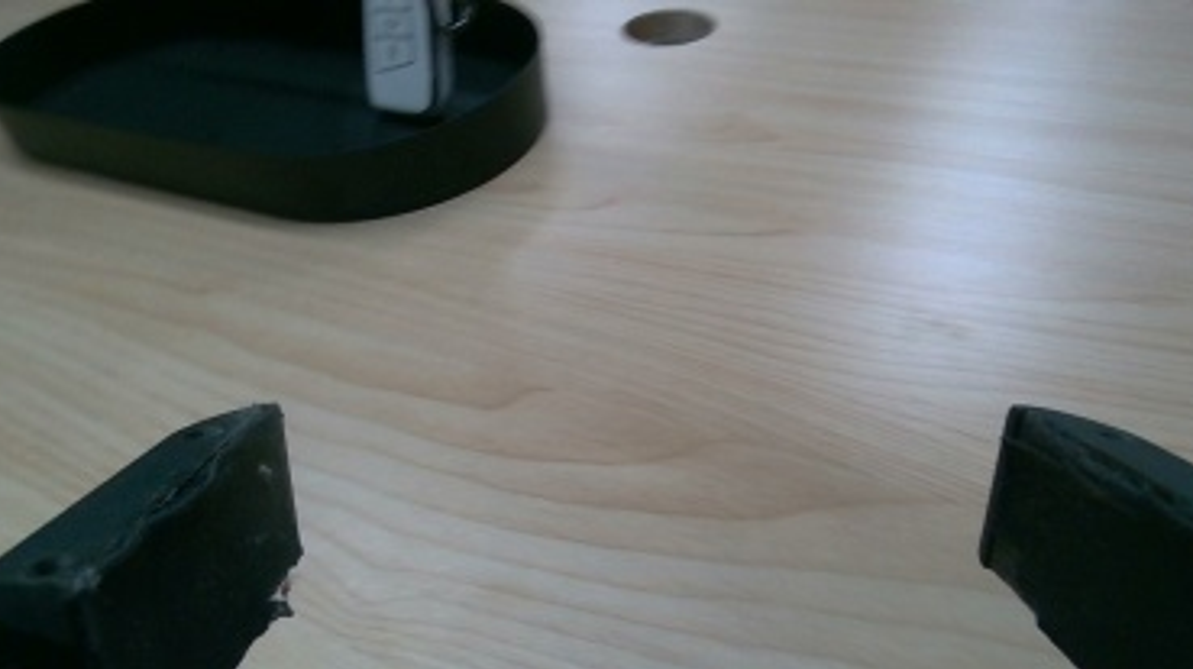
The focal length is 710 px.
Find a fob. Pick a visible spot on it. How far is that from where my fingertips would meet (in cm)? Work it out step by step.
Where the fingertips would meet: at (636, 428), depth ≈ 11.2 cm
Fob: at (408, 43), depth ≈ 29.5 cm
Forward = object depth − fingertip depth = 29.5 − 11.2 = 18.3 cm
Right of the fingertips ≈ -8.1 cm
Down from the fingertips ≈ -15.1 cm
Total distance = √(forward² + right² + down²) = √(18.3² + (-8.1)² + (-15.1)²) = 25.1 cm
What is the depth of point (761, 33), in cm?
35.6
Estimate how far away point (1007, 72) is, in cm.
30.5
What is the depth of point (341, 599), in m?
0.164
